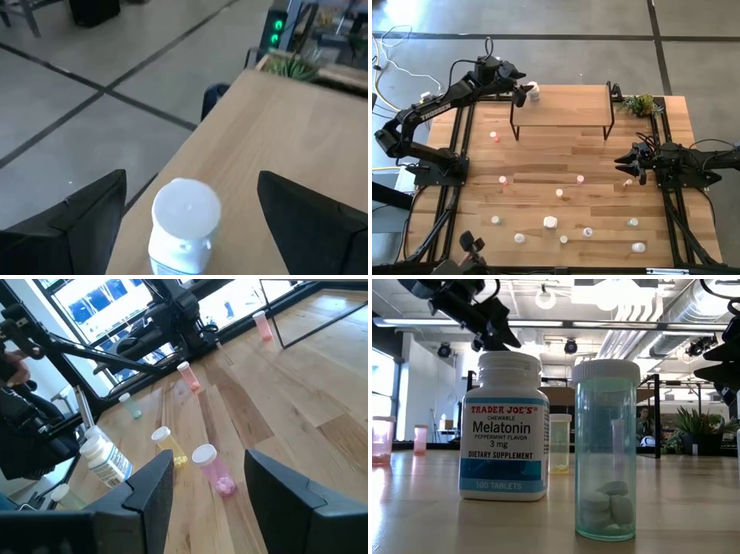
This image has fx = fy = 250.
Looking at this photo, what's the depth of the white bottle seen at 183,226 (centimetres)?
About 13.3 centimetres.
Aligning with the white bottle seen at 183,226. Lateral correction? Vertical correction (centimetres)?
0.5 centimetres to the left and 3.4 centimetres down.
